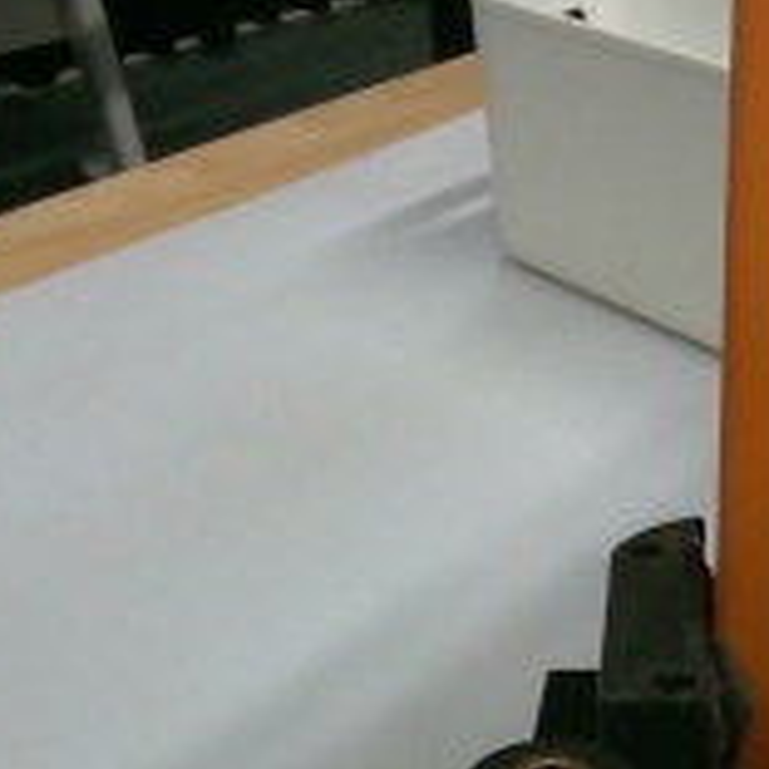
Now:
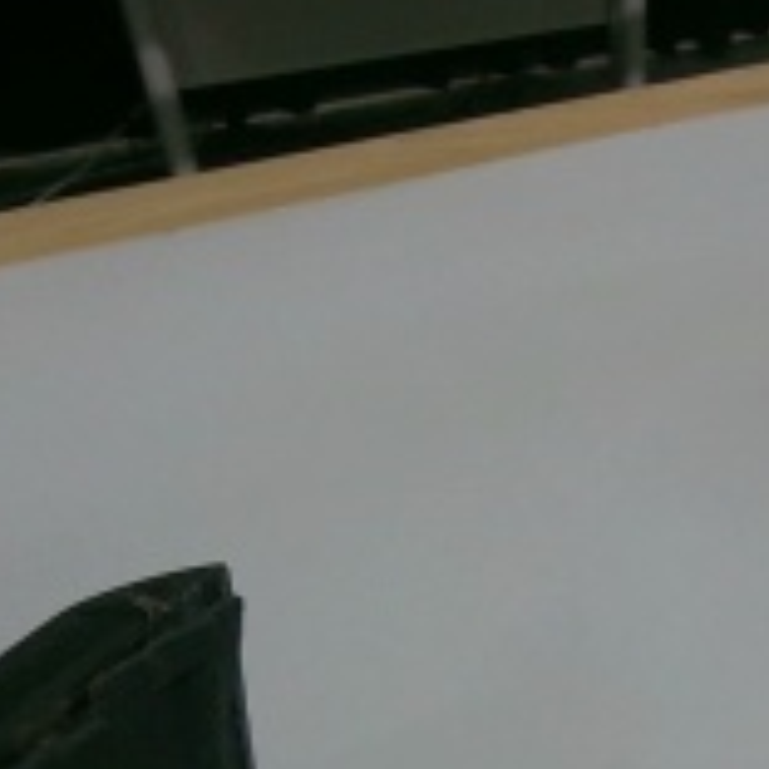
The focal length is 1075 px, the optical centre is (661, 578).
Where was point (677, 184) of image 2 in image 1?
out of view
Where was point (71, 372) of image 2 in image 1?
out of view
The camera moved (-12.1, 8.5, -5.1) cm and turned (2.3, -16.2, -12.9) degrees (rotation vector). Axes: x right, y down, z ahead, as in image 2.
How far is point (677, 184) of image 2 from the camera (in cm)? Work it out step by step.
In image 1: out of view, so can't triangulate
Depth ≈ 40.9 cm
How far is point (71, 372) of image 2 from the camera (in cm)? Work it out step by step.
In image 1: out of view, so can't triangulate
Depth ≈ 30.5 cm
